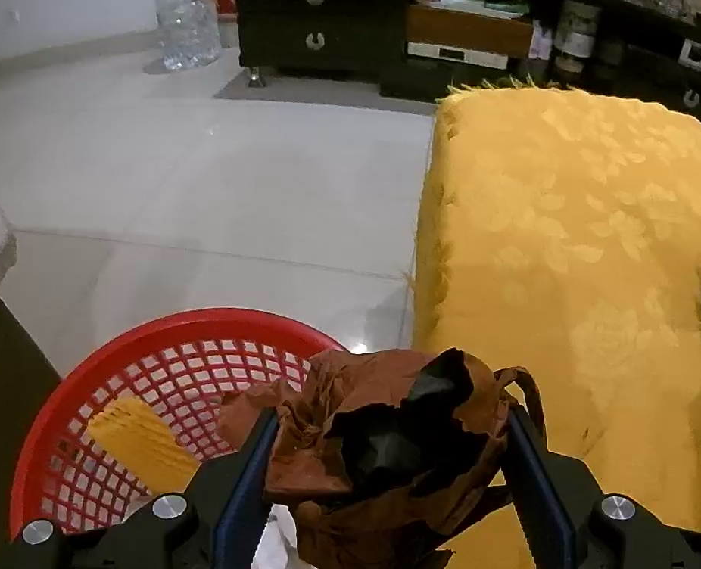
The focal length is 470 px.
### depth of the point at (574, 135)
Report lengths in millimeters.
About 419 millimeters.

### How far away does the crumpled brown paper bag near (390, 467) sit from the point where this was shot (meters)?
About 0.09 meters.

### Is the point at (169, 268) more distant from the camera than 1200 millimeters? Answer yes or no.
No.

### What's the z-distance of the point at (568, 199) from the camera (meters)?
About 0.34 meters.

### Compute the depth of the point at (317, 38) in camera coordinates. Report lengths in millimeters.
About 1210 millimeters.

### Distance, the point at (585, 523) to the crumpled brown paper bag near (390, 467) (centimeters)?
About 4 centimeters.

